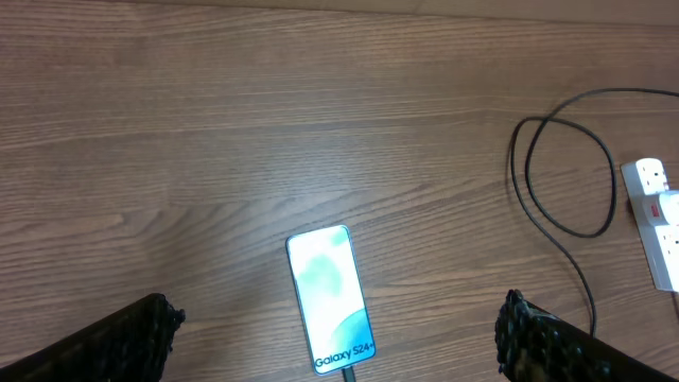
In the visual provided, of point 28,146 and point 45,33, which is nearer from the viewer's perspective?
point 28,146

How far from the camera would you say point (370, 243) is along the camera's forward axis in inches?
17.01

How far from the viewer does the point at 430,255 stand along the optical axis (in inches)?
17.70

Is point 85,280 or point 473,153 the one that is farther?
point 473,153

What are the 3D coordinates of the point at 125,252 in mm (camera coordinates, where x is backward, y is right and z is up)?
(-363, -227, -64)

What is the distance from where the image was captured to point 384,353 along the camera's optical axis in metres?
0.413

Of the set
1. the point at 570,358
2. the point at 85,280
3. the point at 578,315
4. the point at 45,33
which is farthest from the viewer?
the point at 578,315

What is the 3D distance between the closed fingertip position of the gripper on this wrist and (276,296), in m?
0.318

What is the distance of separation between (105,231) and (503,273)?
0.491m

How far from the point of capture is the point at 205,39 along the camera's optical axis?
424 mm

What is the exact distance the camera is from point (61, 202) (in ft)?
1.168

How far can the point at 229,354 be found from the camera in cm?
37.1

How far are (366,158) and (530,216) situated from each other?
256mm

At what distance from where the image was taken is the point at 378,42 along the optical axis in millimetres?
486

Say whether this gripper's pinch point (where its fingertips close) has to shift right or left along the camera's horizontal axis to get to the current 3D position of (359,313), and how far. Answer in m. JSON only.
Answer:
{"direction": "right", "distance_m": 0.023}

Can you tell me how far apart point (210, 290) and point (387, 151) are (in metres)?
0.274

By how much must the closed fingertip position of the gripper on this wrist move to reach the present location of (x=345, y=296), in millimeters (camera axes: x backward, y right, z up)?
(-309, 7, -89)

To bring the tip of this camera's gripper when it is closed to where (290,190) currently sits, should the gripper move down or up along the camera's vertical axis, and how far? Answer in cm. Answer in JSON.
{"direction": "up", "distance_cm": 3.5}

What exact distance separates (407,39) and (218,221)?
36.4cm

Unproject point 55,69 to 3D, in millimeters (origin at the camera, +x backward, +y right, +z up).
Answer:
(-376, -314, 135)

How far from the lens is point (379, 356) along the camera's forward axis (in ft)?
1.350

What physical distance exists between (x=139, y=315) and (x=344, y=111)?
40.0 centimetres

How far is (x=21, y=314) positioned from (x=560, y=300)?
646mm

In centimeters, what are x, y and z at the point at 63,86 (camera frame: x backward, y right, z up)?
(-37.5, -30.5, 11.6)

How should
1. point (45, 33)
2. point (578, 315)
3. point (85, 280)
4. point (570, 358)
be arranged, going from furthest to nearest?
1. point (578, 315)
2. point (45, 33)
3. point (85, 280)
4. point (570, 358)

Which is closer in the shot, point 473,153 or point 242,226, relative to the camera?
point 242,226

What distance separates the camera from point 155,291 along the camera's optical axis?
1.193 ft
